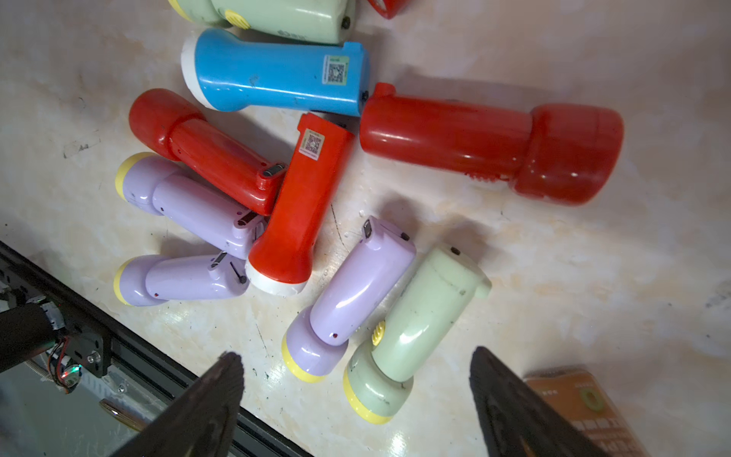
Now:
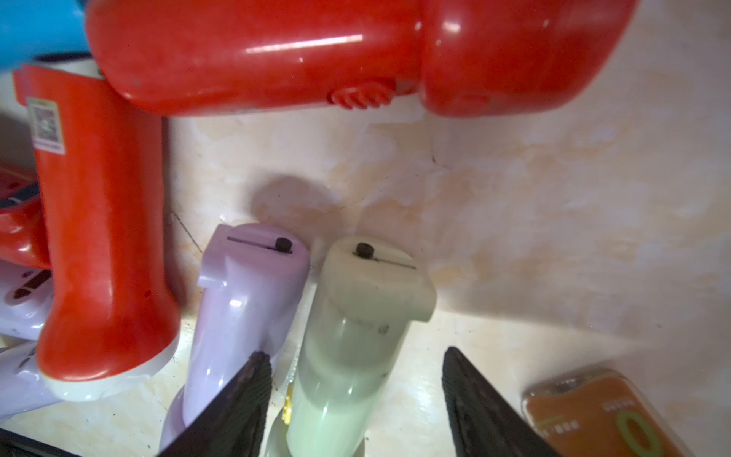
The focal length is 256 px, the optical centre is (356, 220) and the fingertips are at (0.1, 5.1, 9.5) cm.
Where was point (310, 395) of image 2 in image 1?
[406, 322]
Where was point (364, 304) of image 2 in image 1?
[455, 276]
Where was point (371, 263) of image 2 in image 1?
[460, 257]
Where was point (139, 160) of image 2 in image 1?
[340, 171]
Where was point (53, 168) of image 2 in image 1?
[306, 165]
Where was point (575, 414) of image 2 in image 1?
[556, 387]
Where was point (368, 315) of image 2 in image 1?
[456, 282]
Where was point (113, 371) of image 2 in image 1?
[287, 281]
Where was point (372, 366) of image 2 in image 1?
[449, 313]
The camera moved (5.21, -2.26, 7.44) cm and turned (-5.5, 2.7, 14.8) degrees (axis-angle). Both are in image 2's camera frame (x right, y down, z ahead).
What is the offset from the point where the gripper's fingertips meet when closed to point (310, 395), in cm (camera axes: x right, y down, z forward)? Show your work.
Same point in image 1: (406, 322)
Lens distortion: small
Corrected for the turn = (406, 322) rotated by (5.5, -2.7, -14.8) degrees = (413, 280)
Disparity in y = 280 - 395 = -115 px
Pixels from centre = 280 - 220 = 60 px
Depth = (focal length * move down - pixels from centre * move ahead) / disparity = (256 * (-2.26) - 60 * 7.44) / (-115) = (-578.56 - 446.4) / (-115) = -1024.96 / (-115) = 8.9 cm
Right of the camera ≈ -1.6 cm
Down from the camera ≈ 5.7 cm
Offset = (right, down, depth) - fingertips = (-1.6, 5.7, 8.9) - (0.1, 5.1, 9.5) = (-1.7, 0.6, -0.6) cm
If I closed now, would that point be between the fingertips? yes
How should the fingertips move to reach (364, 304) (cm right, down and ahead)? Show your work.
Same point in image 1: (455, 276)
Lens distortion: small
Corrected for the turn = (455, 276) rotated by (5.5, -2.7, -14.8) degrees = (448, 226)
Disparity in x = 448 - 364 = 84 px
Pixels from centre = 448 - 356 = 92 px
Depth = (focal length * move right - pixels from centre * move ahead) / disparity = (256 * 5.21 - 92 * 7.44) / 84 = (1333.76 - 684.48) / 84 = 649.28 / 84 = 7.7 cm
Right of the camera = (x - centre x) * depth / focal length = (364 - 356) * 7.7 / 256 = 0.2 cm
Down from the camera = (y - centre y) * depth / focal length = (304 - 220) * 7.7 / 256 = 2.5 cm
Offset = (right, down, depth) - fingertips = (0.2, 2.5, 7.7) - (0.1, 5.1, 9.5) = (0.1, -2.6, -1.8) cm
If I closed now, would that point be between the fingertips? no
